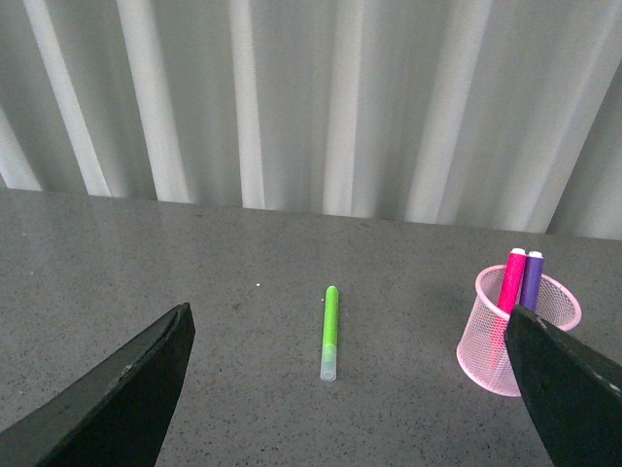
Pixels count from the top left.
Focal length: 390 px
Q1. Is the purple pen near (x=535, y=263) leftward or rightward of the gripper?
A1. Looks like right.

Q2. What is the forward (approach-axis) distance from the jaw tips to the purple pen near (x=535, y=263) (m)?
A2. 0.218m from the fingertips.

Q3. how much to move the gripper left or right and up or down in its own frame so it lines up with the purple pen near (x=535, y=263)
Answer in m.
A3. Shift 0.197m to the right and 0.127m down.

